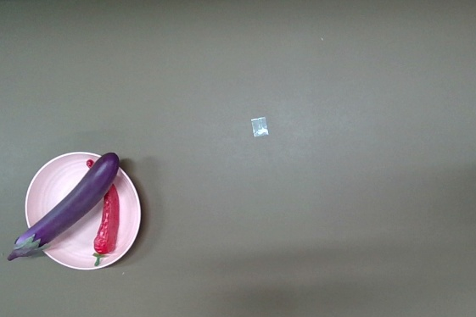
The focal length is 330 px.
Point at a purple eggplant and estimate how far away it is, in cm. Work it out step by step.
Position in the image: (97, 181)
Opposite edges: (22, 256), (119, 160)
Size in the image = √((119 − 22)² + (256 − 160)²) = 136 px
Actual size ≈ 22.9 cm
Distance = focal length × actual size ÷ size in the image = 330 × 22.9 ÷ 136 = 55.6 cm
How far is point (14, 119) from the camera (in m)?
0.56
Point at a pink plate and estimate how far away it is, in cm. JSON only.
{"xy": [72, 249], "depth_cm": 57.4}
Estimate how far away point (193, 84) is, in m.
0.54
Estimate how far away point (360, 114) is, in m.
0.53
